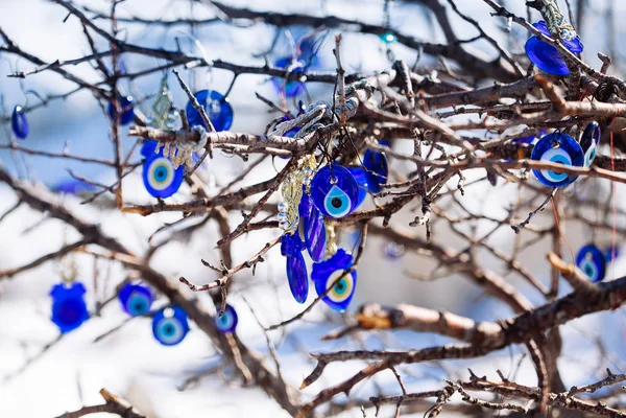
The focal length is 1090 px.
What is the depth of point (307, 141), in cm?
72.4
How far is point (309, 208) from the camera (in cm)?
76.7
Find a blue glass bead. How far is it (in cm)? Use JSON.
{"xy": [312, 228], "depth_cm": 76.9}
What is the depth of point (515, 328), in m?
0.995
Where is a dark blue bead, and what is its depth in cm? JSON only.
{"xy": [557, 155], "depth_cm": 72.1}
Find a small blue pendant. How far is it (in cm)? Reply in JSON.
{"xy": [295, 266], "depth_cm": 78.1}
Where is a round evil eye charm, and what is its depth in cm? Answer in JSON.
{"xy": [335, 280], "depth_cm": 85.7}
